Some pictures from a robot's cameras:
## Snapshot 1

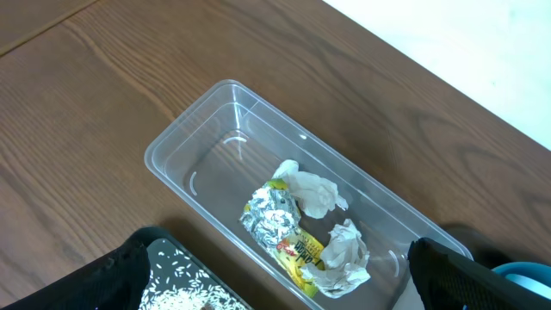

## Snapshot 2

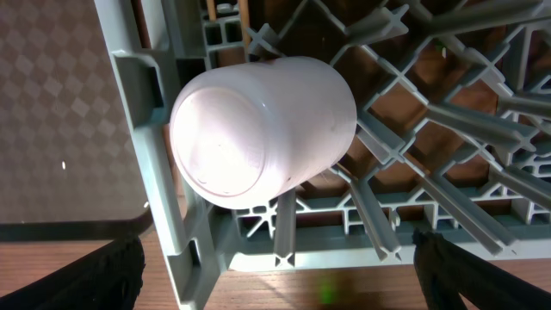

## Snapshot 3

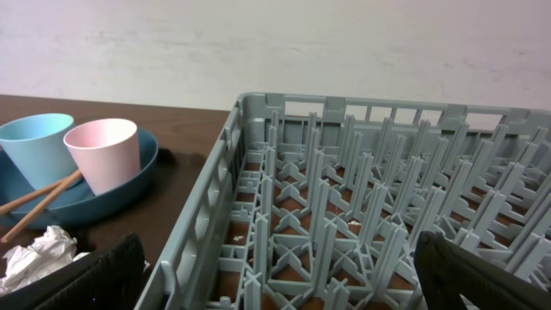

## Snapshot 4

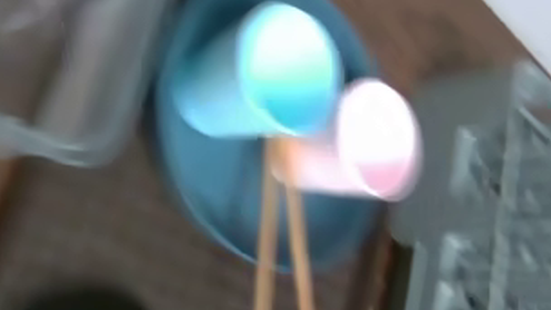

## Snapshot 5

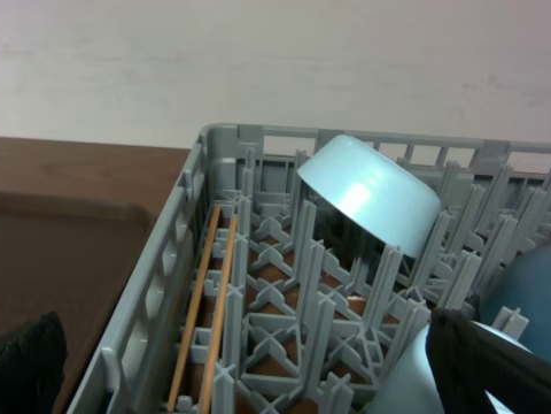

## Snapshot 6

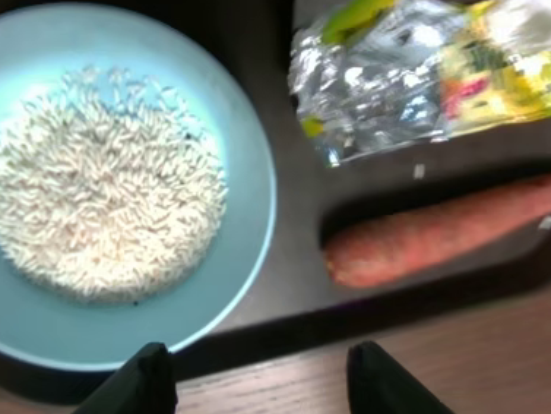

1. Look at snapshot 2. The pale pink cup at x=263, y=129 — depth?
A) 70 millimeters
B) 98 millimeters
B) 98 millimeters
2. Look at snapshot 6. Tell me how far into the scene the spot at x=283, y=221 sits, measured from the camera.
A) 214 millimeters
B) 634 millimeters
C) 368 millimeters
A) 214 millimeters
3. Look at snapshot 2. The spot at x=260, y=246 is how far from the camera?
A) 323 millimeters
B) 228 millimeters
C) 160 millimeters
B) 228 millimeters
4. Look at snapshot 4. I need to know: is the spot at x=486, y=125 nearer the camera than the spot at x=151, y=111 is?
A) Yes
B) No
B) No
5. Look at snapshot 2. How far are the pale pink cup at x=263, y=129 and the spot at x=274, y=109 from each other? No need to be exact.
8 millimeters
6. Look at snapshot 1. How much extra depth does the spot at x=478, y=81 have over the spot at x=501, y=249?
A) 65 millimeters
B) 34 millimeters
A) 65 millimeters
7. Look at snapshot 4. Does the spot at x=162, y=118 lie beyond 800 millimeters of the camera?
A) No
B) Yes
A) No
